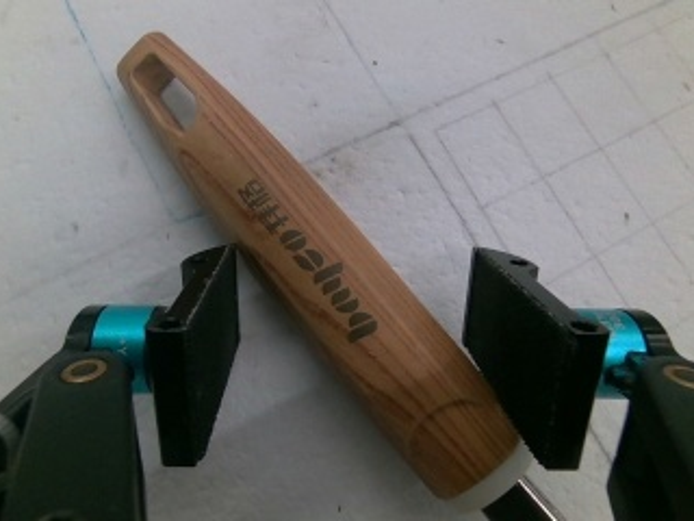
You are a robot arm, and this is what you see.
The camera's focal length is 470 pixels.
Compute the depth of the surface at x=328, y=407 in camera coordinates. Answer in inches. approx. 4.1 inches
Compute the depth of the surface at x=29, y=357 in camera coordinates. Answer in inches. approx. 3.8 inches
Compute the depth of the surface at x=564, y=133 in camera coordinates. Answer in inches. approx. 5.2 inches
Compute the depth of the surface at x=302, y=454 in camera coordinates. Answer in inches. approx. 4.0 inches
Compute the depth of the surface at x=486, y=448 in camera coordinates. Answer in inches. approx. 3.3 inches
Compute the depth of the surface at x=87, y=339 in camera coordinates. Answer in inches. approx. 2.7 inches
